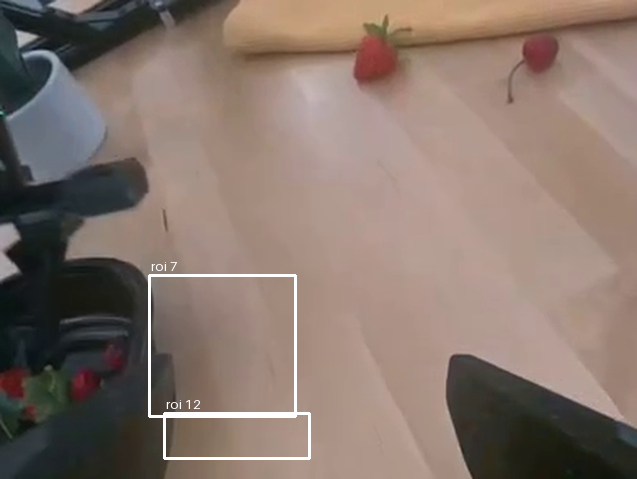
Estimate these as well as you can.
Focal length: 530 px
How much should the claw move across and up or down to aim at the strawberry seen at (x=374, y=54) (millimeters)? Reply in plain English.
Pointing the fingers straight at the strawberry seen at (x=374, y=54) calls for a shift of 69 millimetres to the right and 87 millimetres up.
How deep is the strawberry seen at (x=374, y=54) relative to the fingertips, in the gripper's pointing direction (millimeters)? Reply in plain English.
The axial distance from the jaws to the strawberry seen at (x=374, y=54) is 357 millimetres.
